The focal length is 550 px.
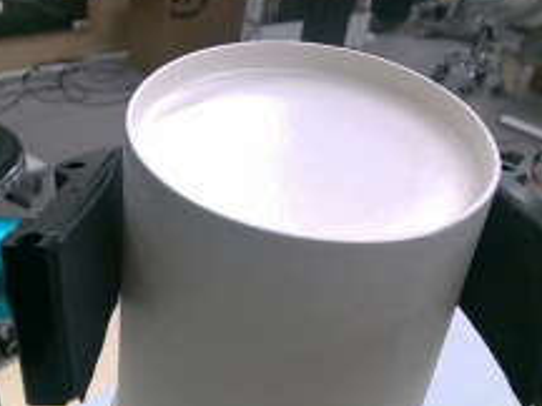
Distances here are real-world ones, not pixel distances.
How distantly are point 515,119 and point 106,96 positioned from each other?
1.909 metres

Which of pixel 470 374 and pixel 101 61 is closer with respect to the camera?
pixel 470 374

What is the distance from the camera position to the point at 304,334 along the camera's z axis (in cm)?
7.3

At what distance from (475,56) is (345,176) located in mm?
3420

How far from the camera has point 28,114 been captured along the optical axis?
2063 mm

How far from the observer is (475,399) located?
0.414m

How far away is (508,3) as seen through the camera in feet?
8.872

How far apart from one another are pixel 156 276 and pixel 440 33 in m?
4.112

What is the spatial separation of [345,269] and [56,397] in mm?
45

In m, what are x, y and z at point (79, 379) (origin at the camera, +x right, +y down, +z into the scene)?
(-0.028, 0.026, 0.079)

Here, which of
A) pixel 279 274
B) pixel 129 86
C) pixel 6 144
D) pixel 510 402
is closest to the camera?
pixel 279 274

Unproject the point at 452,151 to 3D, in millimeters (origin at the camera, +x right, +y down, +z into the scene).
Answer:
(30, -9, 91)

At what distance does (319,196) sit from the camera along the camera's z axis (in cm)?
7.8

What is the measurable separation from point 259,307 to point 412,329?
23mm

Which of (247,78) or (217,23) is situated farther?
(217,23)

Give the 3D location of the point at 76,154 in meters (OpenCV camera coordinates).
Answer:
(-0.683, -0.171, 1.860)

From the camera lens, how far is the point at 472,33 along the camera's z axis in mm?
3616

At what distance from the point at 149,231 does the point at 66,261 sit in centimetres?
1.2

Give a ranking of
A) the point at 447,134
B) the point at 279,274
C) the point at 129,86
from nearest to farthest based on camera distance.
the point at 279,274 → the point at 447,134 → the point at 129,86

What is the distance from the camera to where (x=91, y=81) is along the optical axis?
2.416m

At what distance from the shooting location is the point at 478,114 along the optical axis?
2701mm

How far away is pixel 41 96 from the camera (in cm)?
221.0

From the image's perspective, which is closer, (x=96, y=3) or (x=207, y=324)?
(x=207, y=324)
